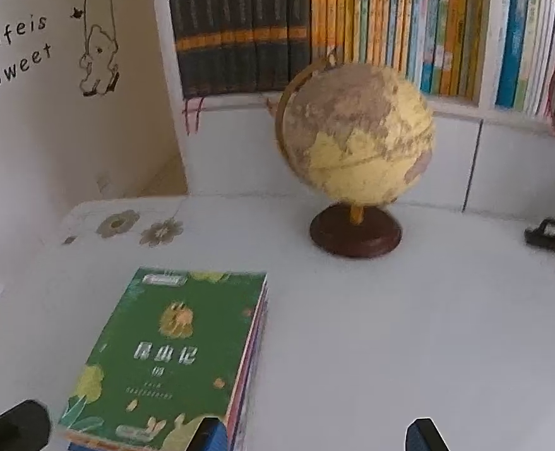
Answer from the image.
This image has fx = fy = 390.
Prompt: the depth at the spot at <433, 216>? Reply in plain English.
Response: Estimated at 0.617m.

Prompt: Checking: how far is the spot at <432, 98> from my camera right now? Reply in plain English.
Response: Roughly 0.565m.

Prompt: Say the depth of the spot at <514, 402>. Reply in plain English.
Response: That's 0.319m.

Prompt: How far away does the spot at <298, 251> sit from the point where this was shot? Reply in plain English.
Response: It's roughly 0.560m from the lens.

Prompt: From the camera, how far is the spot at <345, 241>? Reply in plain English.
Response: Maybe 0.543m.

Prompt: Do you think the spot at <290, 118> or the spot at <41, 84> is closer to the camera? Reply in plain English.
Response: That would be the spot at <290, 118>.

Prompt: Report the point-to-point distance between the spot at <41, 84> and the spot at <433, 216>. Reply in plain English.
Response: Straight line: 1.768m.

